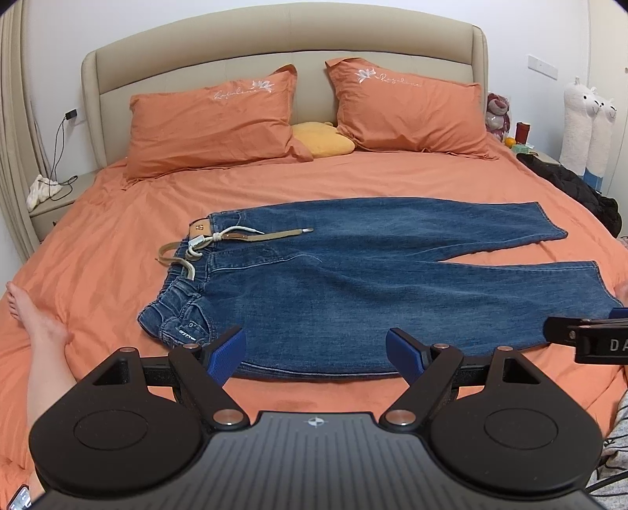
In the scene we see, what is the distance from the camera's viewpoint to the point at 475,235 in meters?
0.61

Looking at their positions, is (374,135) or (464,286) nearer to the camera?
(464,286)

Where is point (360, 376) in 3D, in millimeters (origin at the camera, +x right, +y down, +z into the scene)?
(57, 142, 348)

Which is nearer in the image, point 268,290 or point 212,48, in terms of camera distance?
point 268,290

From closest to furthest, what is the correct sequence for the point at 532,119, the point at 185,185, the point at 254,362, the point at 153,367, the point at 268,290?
the point at 153,367
the point at 254,362
the point at 268,290
the point at 185,185
the point at 532,119

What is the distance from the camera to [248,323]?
1.344ft

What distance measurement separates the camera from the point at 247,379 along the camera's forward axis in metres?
0.36

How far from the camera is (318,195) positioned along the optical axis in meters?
0.76

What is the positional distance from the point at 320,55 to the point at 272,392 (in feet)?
4.16

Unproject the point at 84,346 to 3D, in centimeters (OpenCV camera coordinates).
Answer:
(-37.8, 13.3, 35.0)

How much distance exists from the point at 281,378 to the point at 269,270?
0.612ft

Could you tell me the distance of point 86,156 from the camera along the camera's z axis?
1.16 meters

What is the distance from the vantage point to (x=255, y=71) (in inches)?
40.08

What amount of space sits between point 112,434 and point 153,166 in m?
1.11

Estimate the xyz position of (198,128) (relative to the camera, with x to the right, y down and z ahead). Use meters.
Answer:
(-0.421, -0.491, 0.906)

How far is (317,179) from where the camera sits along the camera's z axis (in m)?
0.84

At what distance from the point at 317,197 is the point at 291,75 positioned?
0.66 m

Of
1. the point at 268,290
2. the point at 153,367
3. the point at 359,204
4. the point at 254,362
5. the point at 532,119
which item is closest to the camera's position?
the point at 153,367

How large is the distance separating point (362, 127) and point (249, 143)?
0.42 metres

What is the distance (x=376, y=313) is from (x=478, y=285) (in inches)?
8.49

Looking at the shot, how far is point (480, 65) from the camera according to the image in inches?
42.04

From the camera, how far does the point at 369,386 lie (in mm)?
345

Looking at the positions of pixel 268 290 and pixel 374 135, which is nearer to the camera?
pixel 268 290
